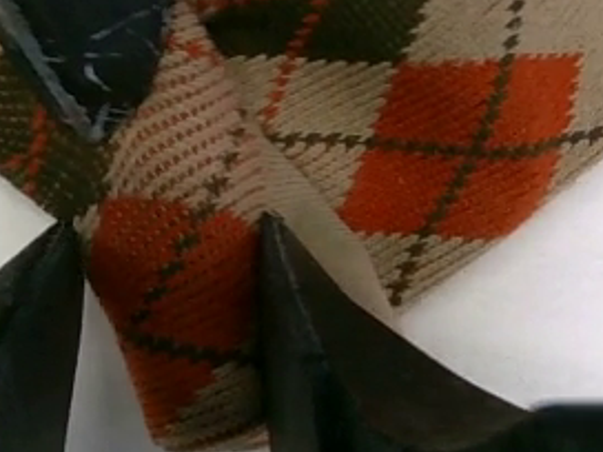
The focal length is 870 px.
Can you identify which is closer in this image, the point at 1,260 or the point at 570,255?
the point at 1,260

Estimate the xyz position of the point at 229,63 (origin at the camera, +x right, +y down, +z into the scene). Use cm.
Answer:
(-1.2, -2.7, 14.5)

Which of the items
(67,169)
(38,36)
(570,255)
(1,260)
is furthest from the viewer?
(570,255)

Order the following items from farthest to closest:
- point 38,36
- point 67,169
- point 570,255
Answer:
point 570,255 > point 67,169 > point 38,36

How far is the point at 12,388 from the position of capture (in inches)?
3.84

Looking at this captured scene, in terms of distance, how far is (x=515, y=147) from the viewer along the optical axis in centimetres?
15.6

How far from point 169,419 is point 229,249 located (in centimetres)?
3.0

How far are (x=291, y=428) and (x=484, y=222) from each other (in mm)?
73

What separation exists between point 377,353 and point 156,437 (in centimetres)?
6.4

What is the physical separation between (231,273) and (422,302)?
0.05m

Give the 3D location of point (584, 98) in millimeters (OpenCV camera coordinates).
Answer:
(49, -23, 159)

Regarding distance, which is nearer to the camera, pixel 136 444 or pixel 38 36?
pixel 38 36

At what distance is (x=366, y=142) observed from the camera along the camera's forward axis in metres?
0.15

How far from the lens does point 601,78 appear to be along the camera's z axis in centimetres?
16.0

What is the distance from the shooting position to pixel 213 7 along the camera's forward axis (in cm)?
14.1

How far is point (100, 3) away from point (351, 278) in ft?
0.21

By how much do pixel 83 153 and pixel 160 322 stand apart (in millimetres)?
29

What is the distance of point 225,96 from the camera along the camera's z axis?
0.14m

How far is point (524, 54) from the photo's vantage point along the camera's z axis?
152 mm

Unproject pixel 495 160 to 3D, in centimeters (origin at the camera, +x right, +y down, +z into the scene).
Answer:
(3.3, -1.2, 15.7)

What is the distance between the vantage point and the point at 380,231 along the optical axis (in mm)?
157

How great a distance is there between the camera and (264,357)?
13.9cm

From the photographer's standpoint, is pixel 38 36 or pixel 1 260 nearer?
pixel 38 36
